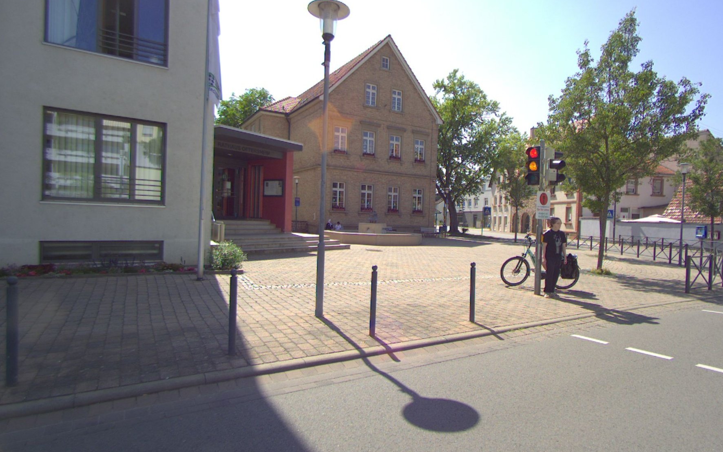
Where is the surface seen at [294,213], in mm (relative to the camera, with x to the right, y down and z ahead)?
(-5611, -1022, 33748)

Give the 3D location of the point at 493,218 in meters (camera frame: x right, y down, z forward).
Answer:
(22.84, -1.35, 68.72)

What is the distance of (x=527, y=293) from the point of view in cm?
833

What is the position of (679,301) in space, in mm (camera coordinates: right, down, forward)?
(6699, 1523, 8233)

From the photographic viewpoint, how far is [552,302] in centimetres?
754

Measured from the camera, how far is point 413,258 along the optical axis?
46.7 feet

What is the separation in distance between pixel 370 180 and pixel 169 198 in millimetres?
22929

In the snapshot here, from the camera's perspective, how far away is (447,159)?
133 feet

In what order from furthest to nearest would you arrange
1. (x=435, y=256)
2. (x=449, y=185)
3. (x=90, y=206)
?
(x=449, y=185)
(x=435, y=256)
(x=90, y=206)

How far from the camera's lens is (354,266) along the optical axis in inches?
446

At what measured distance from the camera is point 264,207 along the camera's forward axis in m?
18.4

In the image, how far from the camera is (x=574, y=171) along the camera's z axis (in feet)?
42.3

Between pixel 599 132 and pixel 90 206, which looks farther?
pixel 599 132

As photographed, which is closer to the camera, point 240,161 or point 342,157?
point 240,161

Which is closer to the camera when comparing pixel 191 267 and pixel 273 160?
pixel 191 267

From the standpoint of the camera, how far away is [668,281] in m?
11.1

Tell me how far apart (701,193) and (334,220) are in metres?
26.4

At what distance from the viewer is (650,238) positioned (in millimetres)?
32926

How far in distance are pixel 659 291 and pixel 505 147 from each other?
29799 millimetres

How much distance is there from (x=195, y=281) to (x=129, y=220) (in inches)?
117

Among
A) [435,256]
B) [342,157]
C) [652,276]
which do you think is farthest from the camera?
[342,157]

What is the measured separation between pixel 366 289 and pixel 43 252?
7.80 metres

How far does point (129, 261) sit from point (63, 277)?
4.53 feet
